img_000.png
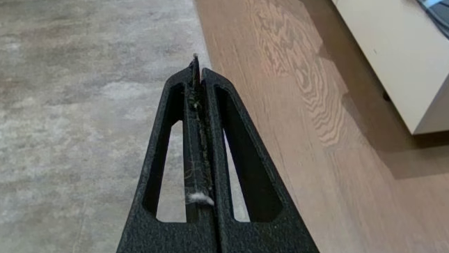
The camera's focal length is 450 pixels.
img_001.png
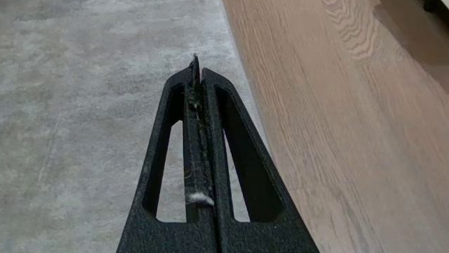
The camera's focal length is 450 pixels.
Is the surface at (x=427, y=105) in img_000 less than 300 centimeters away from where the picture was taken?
Yep
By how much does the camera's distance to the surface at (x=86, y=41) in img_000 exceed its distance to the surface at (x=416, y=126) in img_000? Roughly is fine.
~34 centimeters
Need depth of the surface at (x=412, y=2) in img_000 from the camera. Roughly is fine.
~120 centimeters
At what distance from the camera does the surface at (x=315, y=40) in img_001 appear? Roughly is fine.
~116 centimeters
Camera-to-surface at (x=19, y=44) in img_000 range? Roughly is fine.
~159 centimeters
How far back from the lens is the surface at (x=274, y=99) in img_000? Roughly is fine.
~149 centimeters
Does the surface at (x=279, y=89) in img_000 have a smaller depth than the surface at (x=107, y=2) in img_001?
Nope
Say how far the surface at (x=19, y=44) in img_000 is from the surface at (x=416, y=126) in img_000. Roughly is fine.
~134 centimeters
